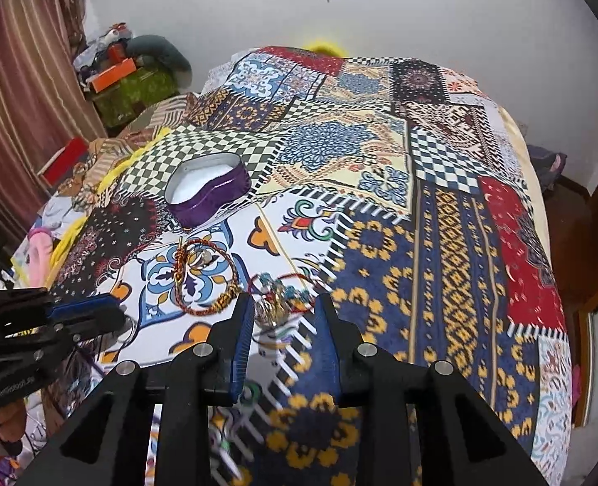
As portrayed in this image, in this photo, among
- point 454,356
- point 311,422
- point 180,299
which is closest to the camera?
point 311,422

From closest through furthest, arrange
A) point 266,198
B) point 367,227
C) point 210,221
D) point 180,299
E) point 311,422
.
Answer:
point 311,422, point 180,299, point 367,227, point 266,198, point 210,221

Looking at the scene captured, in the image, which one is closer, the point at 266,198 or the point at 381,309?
the point at 381,309

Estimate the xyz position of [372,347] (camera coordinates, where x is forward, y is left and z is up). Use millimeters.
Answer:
(79, -25, -35)

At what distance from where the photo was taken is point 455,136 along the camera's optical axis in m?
0.389

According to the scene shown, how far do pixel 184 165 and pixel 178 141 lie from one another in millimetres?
119

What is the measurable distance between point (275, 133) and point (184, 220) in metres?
0.202

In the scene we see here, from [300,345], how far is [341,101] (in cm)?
51.1

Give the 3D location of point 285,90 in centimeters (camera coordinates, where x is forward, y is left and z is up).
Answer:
(49.1, 2.5, 33.2)

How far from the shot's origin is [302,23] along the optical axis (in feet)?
3.154

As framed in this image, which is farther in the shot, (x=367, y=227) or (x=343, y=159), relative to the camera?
(x=343, y=159)

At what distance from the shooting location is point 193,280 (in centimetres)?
17.6

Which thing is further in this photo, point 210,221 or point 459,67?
point 459,67

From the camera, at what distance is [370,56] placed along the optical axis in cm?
102.7

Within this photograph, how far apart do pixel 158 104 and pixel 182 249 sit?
1110 millimetres

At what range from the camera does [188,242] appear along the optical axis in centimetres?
20.2

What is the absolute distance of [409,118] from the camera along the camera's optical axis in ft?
1.191

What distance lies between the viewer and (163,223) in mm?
280

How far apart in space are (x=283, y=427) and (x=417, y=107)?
0.600 m

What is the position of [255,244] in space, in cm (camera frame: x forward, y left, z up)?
(19.4, 3.3, -0.1)

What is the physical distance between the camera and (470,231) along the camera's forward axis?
0.205 meters

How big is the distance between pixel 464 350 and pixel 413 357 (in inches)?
1.51

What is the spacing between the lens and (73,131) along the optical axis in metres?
1.094
